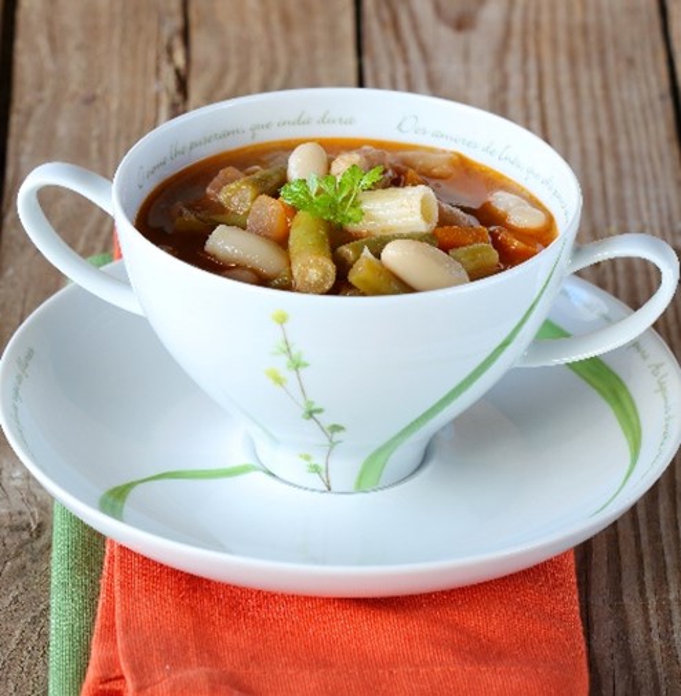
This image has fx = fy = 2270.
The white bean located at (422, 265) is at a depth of 56.3 cm.
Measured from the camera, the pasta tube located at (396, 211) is 58.9 cm away.
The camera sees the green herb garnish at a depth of 58.5 cm.
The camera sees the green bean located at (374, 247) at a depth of 58.0 cm.
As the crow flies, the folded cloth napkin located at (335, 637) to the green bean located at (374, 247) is 10.1 cm.
